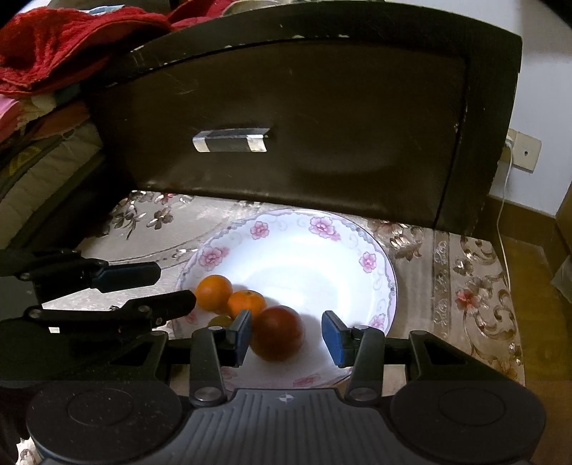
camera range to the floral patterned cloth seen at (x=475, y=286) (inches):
8.0
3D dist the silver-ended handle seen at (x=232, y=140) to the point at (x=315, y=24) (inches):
5.6
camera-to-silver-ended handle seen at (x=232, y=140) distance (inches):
9.8
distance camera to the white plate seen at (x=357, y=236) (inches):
9.0
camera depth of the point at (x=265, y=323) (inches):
6.7
